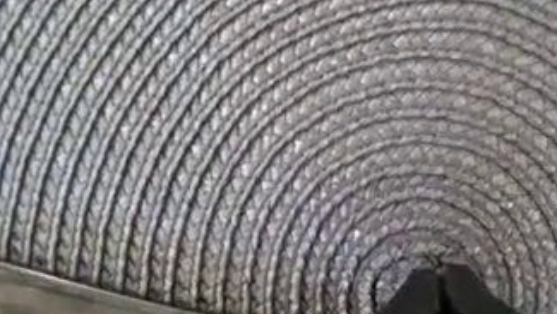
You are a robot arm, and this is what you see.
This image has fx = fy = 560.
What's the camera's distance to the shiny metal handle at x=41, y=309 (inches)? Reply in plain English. Around 4.8 inches.
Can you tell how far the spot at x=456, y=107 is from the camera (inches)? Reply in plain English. The depth is 4.2 inches.
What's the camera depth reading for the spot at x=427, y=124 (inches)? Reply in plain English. The spot at x=427, y=124 sits about 4.2 inches away.
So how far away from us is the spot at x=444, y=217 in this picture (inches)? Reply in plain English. 4.2 inches.
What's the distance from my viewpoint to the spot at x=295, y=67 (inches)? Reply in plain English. 4.5 inches.
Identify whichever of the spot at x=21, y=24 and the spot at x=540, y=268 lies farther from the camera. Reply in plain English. Looks like the spot at x=21, y=24.
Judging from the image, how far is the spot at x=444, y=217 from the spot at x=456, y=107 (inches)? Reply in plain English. It comes to 0.9 inches.
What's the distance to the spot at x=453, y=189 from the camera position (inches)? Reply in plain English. 4.2 inches.
